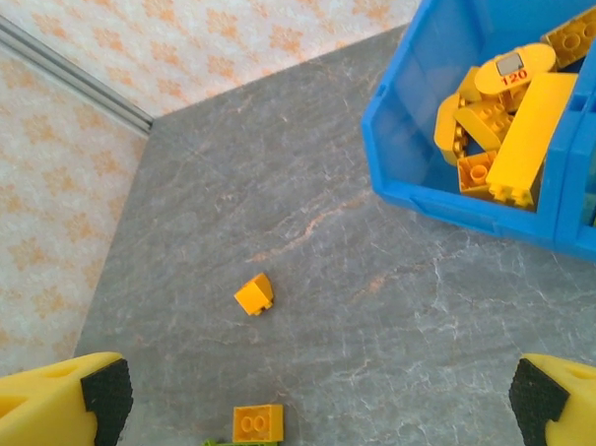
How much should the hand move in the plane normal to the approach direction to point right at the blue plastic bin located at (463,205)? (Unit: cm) The gripper should go 11.2 centimetres right and 4.4 centimetres down.
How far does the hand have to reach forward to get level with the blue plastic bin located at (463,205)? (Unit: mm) The blue plastic bin located at (463,205): 209 millimetres.
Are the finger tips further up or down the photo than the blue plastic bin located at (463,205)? In the photo, the finger tips appear further down.
